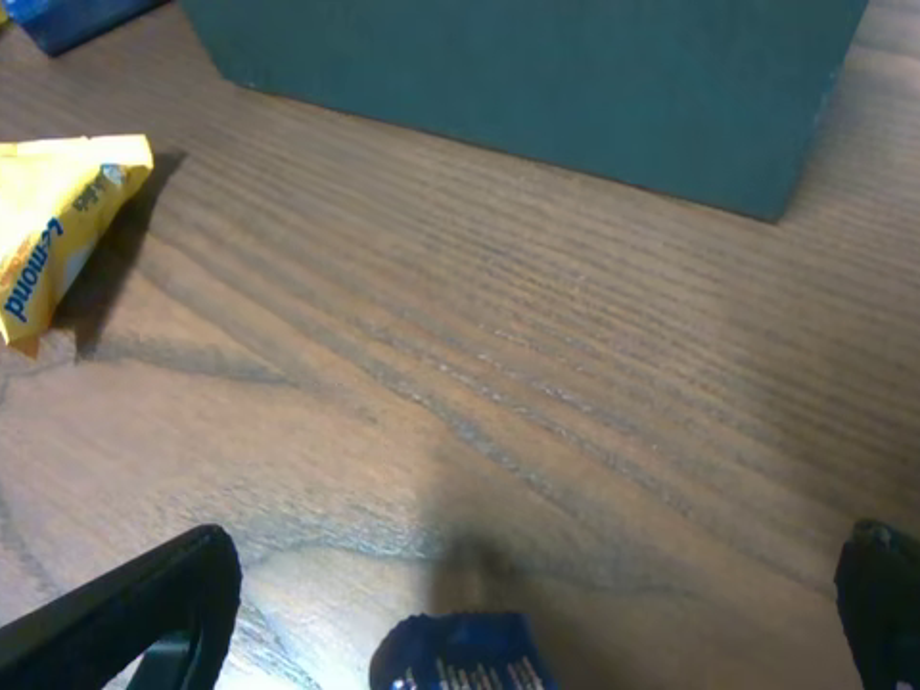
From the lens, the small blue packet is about 118mm away.
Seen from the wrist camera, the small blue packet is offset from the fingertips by 11mm to the left.
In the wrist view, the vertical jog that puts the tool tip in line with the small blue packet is 33mm down.
